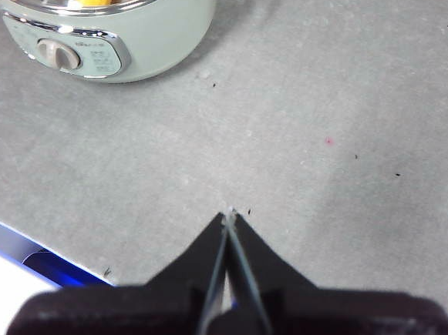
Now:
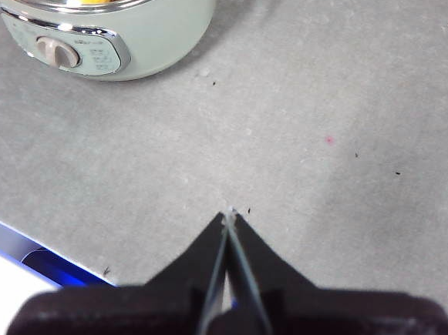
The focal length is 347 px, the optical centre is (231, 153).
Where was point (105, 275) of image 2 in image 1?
[105, 276]
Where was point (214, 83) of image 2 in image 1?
[214, 85]
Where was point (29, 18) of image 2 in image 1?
[30, 21]
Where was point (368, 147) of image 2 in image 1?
[367, 148]
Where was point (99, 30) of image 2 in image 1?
[99, 32]
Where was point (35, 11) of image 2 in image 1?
[36, 14]
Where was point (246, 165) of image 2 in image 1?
[246, 167]
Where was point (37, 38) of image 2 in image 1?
[38, 40]
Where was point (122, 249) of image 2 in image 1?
[122, 250]
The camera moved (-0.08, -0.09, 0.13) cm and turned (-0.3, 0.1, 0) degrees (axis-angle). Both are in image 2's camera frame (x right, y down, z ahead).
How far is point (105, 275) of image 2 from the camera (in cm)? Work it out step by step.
Match in image 1: (105, 276)
Lens distortion: small
Without the rotation = (105, 276) rotated by (0.3, -0.1, 0) degrees = (105, 274)
Parallax in y = 274 − 275 = -1 px, too small to triangulate
Depth by eye ≈ 36.0 cm
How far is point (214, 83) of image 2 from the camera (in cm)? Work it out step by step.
Match in image 1: (214, 85)
Lens distortion: small
Without the rotation = (214, 85) rotated by (0.3, -0.1, 0) degrees = (213, 83)
Parallax in x = 213 − 214 = -1 px, too small to triangulate
Depth by eye ≈ 43.9 cm
